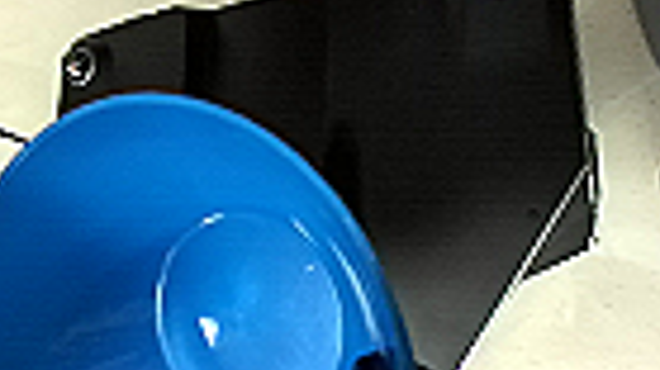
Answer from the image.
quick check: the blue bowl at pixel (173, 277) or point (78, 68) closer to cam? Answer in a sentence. The blue bowl at pixel (173, 277) and point (78, 68) differ in depth, and the closer of them is the blue bowl at pixel (173, 277).
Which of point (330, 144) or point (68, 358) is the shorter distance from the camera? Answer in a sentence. Between point (330, 144) and point (68, 358), the one that comes first in depth is point (68, 358).
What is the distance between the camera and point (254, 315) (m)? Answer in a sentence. The z-distance from the camera to point (254, 315) is 0.168 m.
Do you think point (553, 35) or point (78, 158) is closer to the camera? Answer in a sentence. Measured from the camera, the closer of point (553, 35) and point (78, 158) is point (78, 158).
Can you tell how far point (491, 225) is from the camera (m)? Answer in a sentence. From where the picture was taken, point (491, 225) is about 0.382 m away.
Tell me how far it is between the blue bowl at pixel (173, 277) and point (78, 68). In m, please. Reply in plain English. Straight-line distance, the blue bowl at pixel (173, 277) to point (78, 68): 0.534 m.
